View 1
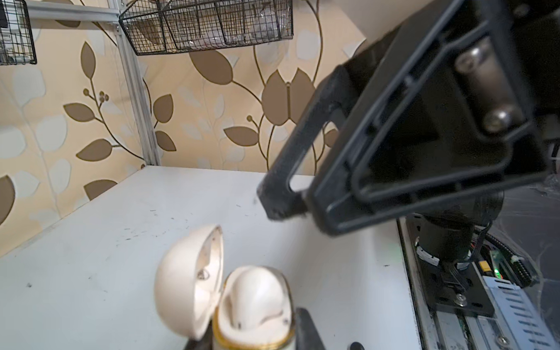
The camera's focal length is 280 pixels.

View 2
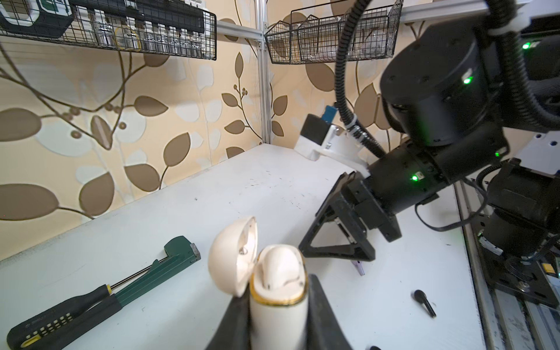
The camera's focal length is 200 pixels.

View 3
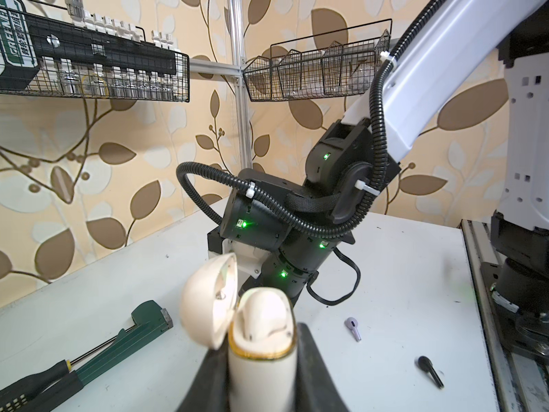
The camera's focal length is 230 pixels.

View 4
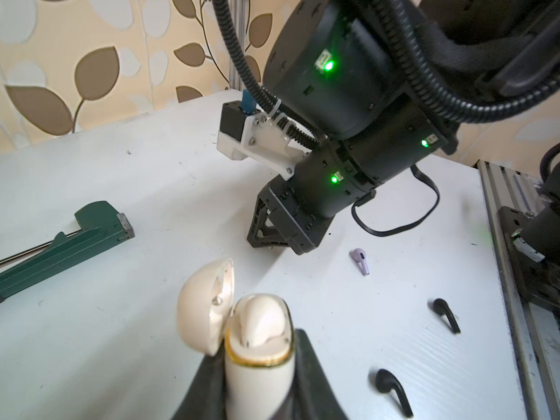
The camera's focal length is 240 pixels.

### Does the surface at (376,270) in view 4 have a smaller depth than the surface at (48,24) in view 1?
yes

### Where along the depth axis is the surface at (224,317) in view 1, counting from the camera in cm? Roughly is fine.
around 7 cm

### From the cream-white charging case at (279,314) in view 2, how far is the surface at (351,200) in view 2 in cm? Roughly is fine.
around 17 cm

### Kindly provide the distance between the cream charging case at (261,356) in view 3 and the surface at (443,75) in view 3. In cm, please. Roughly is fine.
around 25 cm

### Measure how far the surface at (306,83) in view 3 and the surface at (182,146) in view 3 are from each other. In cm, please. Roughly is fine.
around 41 cm

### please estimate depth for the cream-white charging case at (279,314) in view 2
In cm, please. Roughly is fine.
around 6 cm

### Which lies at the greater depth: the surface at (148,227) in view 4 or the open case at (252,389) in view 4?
the surface at (148,227) in view 4

